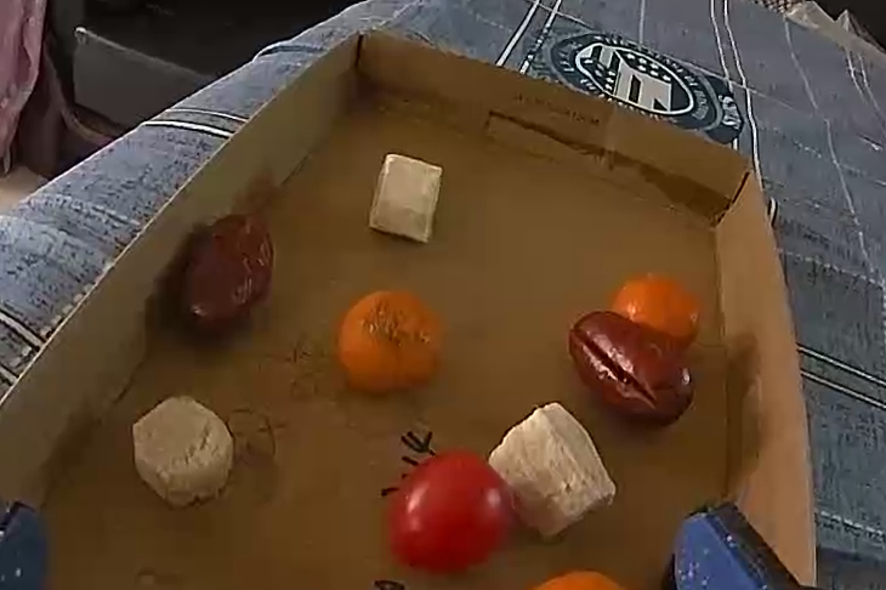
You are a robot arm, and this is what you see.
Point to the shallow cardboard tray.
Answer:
x=777, y=397
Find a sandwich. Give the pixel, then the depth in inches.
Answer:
This image doesn't seem to have a sandwich in it.
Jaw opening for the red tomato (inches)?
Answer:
1.3 inches
